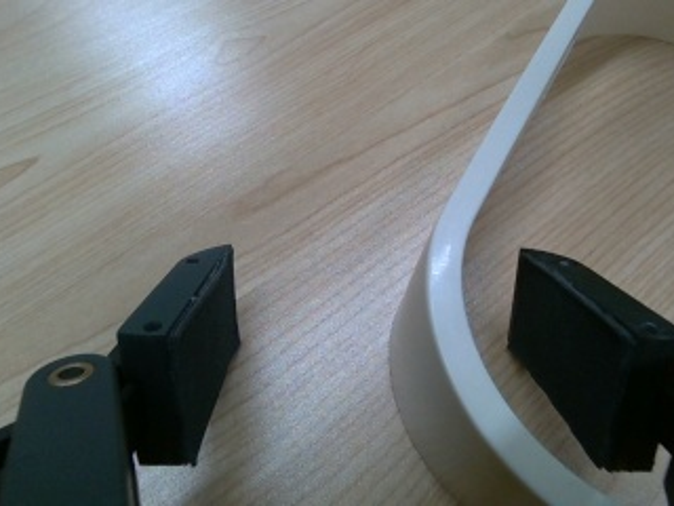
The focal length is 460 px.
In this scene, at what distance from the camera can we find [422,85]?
149mm

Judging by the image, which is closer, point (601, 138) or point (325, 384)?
point (325, 384)

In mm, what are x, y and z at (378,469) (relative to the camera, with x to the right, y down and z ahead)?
(8, 44, 92)

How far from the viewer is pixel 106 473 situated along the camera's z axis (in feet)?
0.151

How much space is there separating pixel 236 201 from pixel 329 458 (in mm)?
69

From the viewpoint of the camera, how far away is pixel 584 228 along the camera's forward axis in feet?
0.400

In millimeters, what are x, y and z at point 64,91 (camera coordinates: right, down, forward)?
(-88, -52, 146)

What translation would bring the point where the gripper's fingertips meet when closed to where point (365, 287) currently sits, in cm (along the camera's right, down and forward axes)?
(-0.3, 0.2, 0.0)

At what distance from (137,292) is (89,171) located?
44 millimetres

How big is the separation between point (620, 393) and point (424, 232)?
0.064 meters

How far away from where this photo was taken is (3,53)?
6.10 inches

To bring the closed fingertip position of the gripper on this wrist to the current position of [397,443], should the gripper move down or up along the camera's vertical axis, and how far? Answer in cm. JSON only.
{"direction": "down", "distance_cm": 3.3}

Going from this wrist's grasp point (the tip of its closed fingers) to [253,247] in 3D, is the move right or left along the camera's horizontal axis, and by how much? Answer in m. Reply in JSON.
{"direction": "left", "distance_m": 0.031}

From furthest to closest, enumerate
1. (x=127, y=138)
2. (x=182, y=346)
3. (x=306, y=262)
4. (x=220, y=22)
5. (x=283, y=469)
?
(x=220, y=22), (x=127, y=138), (x=306, y=262), (x=283, y=469), (x=182, y=346)

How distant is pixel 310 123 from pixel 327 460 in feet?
0.311

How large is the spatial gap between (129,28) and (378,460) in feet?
0.538

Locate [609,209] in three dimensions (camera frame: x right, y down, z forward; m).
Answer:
(0.075, -0.012, 0.125)

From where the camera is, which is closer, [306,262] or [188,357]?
[188,357]

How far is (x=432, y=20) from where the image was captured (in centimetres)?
16.7

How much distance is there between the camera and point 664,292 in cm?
11.3

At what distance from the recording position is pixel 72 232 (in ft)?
0.390

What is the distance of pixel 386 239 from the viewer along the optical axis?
119mm

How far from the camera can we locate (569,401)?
0.075 metres

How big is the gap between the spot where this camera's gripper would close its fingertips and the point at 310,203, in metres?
0.029

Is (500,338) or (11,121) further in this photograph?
(11,121)

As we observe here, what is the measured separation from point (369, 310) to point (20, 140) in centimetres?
11.6

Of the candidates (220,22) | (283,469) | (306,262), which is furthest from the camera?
(220,22)
